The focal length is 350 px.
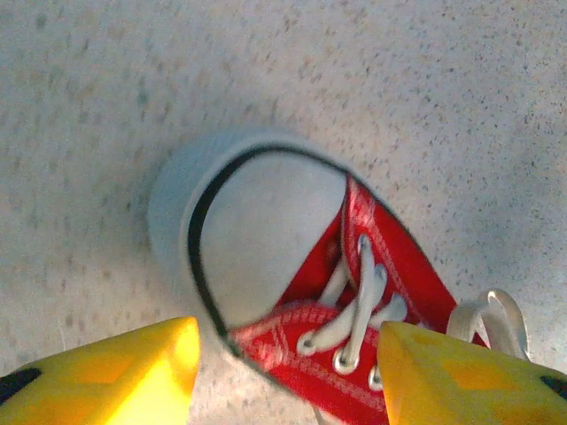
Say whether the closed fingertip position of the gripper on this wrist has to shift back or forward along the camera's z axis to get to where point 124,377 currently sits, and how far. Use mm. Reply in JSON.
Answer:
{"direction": "back", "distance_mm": 30}

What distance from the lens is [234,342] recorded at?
0.11 metres

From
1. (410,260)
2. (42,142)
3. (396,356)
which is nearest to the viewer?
(396,356)

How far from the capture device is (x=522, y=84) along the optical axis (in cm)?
23.9

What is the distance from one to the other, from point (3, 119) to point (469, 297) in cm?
25.2

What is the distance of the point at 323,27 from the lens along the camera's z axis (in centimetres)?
16.7

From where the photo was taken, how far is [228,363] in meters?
0.15

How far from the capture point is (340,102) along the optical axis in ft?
0.56

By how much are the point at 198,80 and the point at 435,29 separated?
14.8cm

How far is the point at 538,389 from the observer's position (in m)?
0.06

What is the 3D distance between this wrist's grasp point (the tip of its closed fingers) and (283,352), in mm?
27

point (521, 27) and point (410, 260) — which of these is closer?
point (410, 260)

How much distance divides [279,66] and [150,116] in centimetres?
6.3

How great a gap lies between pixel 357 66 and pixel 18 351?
18.7cm

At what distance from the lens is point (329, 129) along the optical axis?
16.9 centimetres

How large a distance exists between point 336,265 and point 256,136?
67 millimetres

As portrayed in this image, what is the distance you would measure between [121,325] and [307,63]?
13.9cm

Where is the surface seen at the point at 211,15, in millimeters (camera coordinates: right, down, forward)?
(-30, -82, 143)

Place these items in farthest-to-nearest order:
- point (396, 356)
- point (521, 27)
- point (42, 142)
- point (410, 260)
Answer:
point (521, 27)
point (410, 260)
point (42, 142)
point (396, 356)

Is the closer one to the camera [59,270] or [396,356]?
[396,356]

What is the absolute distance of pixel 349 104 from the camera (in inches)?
6.87

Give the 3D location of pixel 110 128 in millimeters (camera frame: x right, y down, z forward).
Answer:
(-64, -31, 127)

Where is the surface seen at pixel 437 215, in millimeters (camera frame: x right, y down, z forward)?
(91, 2, 204)

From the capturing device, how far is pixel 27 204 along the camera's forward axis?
0.12m

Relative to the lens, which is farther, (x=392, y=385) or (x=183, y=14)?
(x=183, y=14)

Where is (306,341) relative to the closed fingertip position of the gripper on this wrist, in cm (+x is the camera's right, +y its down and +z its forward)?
(0.7, 1.0, 2.5)

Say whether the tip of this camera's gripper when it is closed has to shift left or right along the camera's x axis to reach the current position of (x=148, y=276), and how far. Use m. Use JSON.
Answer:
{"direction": "left", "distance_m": 0.054}
